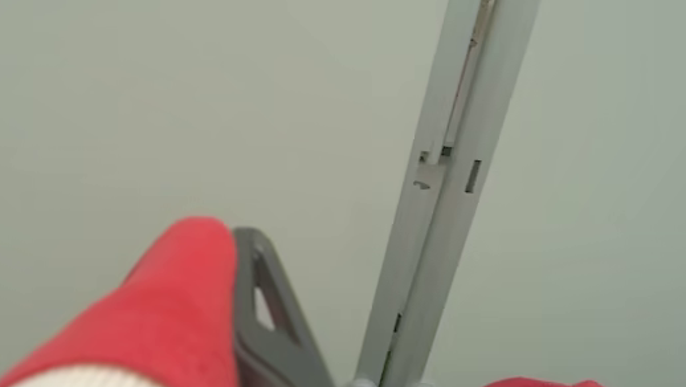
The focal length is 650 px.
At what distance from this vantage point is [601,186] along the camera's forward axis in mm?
723

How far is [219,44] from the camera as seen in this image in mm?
579

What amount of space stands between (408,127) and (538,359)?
31.7 cm

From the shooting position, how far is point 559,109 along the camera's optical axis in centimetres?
68.3

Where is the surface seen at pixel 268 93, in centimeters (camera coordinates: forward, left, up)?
(60.7, 7.0, 9.4)

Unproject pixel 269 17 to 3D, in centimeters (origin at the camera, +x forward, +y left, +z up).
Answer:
(58.3, 6.6, 15.8)

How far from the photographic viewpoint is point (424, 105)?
2.146ft

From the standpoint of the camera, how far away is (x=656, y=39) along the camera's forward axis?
679 millimetres

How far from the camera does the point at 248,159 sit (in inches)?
24.54

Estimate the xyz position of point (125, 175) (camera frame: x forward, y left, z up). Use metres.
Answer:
(0.595, 0.207, 0.017)

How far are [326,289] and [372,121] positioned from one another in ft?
0.597

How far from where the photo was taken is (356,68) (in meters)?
0.623

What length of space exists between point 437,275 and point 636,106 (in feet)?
0.824

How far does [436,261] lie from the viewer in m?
0.715

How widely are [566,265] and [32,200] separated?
0.555 m

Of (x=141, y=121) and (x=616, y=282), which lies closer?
(x=141, y=121)

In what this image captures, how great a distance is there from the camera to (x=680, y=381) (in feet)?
2.742

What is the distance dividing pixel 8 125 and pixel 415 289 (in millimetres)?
448

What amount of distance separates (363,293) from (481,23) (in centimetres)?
29.2

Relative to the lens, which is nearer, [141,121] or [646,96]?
[141,121]
